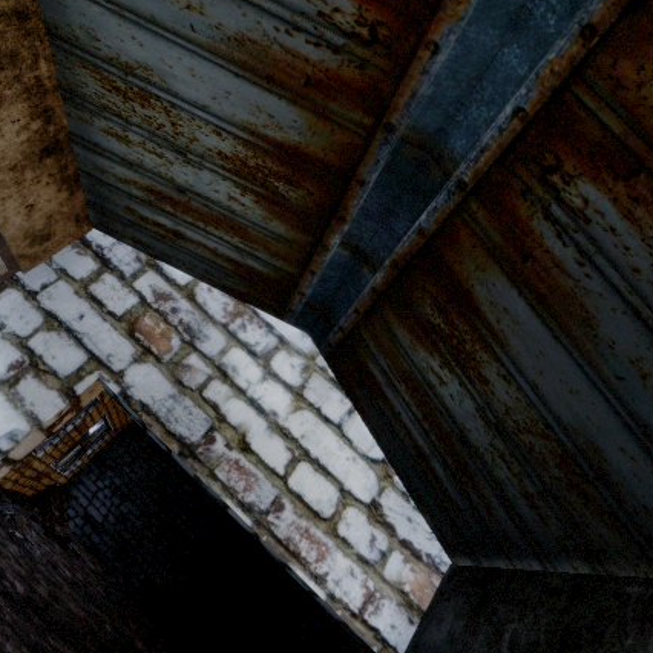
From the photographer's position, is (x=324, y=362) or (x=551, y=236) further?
(x=324, y=362)

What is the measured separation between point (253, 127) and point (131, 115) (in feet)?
2.38

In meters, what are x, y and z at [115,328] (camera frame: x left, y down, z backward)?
(1.46, 0.00, -3.38)

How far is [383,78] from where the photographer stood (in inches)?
68.6

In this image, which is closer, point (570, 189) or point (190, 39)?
point (570, 189)

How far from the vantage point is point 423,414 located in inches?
115

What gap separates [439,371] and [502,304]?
26.4 inches

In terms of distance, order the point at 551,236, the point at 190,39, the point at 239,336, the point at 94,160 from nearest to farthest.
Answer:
the point at 551,236 < the point at 190,39 < the point at 94,160 < the point at 239,336

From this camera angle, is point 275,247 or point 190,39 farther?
point 275,247

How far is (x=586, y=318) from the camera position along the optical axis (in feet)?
5.71

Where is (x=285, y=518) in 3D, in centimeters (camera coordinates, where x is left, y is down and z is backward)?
(26, 119, -326)

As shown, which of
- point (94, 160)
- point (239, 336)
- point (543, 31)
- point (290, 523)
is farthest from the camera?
point (239, 336)

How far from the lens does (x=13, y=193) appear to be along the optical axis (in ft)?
8.80

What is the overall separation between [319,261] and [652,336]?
175 cm

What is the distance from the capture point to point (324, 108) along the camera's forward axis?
1946 mm

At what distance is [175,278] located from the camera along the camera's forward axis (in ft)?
11.9

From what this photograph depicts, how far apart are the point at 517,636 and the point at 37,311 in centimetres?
331

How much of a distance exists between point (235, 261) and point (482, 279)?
1760 millimetres

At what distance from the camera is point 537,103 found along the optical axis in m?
1.51

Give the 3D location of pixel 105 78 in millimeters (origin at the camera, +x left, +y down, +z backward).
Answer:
(1080, -1209, -2234)

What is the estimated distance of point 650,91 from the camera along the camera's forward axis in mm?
1251

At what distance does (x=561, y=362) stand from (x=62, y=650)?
857 cm

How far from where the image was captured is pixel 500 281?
6.49 feet
